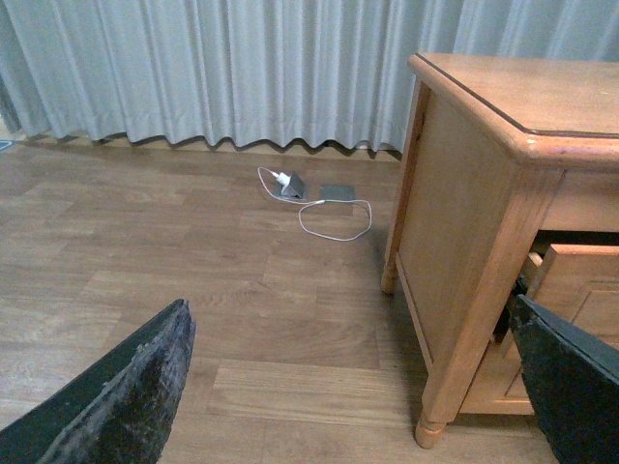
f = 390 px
the white plug at pixel (282, 180) depth - 4.5 feet.
the spot at (165, 337) camera distance - 0.3 feet.
sensor-to-wood floor at pixel (192, 261) distance - 3.3 feet.
the spot at (178, 351) camera depth - 0.3 feet.
